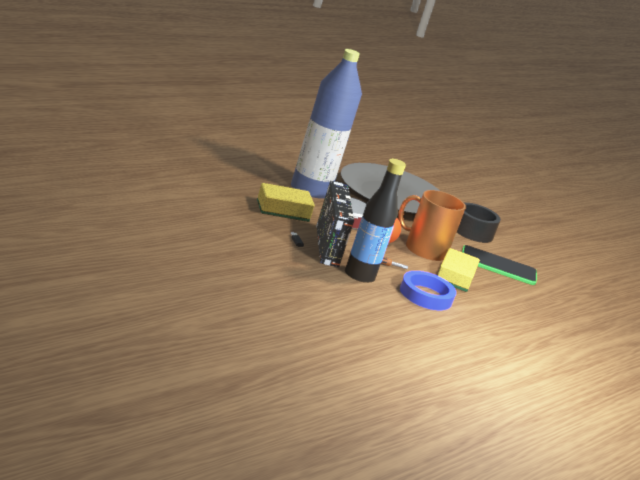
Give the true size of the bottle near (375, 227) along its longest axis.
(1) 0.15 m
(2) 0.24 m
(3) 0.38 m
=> 2
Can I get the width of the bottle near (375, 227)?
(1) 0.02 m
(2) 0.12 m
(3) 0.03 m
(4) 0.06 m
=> 4
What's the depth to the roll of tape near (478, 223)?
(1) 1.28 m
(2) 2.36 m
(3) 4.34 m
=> 2
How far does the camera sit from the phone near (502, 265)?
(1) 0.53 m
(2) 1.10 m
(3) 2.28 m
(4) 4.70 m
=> 3
